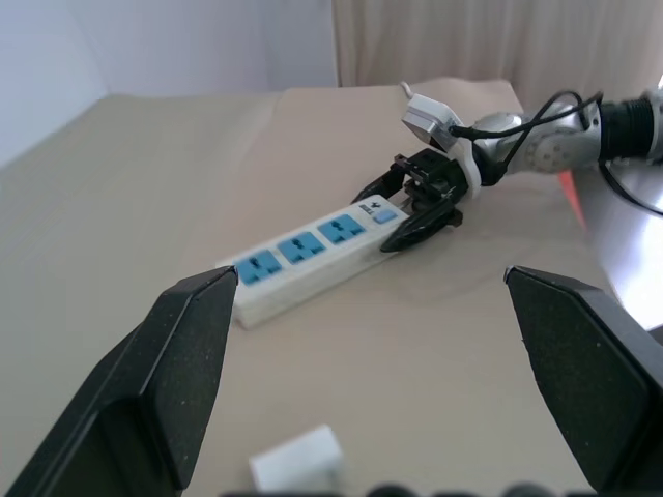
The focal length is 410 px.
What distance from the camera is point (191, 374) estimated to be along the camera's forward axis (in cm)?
7.4

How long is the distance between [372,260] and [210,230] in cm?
18.1

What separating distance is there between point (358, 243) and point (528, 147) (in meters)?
0.180

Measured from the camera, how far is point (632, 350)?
63 mm

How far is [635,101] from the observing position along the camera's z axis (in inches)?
14.33

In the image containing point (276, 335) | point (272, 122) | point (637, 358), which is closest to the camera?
point (637, 358)

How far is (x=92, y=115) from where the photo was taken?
78.0cm

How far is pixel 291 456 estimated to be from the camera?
0.707 feet

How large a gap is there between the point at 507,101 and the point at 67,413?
68.7cm

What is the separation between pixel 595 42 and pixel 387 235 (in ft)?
4.169

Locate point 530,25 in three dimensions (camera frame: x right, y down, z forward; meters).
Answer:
(0.589, -0.671, 1.196)

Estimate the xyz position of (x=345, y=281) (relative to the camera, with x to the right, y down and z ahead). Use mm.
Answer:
(12, 26, 354)

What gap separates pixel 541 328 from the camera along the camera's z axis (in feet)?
0.285

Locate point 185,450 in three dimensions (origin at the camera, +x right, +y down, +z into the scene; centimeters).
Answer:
(-2.6, 3.5, 7.1)

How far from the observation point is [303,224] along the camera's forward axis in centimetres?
42.6

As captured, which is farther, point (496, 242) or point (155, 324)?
point (496, 242)

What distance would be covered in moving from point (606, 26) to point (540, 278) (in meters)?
1.473

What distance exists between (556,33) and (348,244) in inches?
49.23

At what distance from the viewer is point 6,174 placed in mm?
616

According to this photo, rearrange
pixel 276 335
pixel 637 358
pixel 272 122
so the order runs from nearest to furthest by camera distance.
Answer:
pixel 637 358 < pixel 276 335 < pixel 272 122

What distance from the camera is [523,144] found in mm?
368
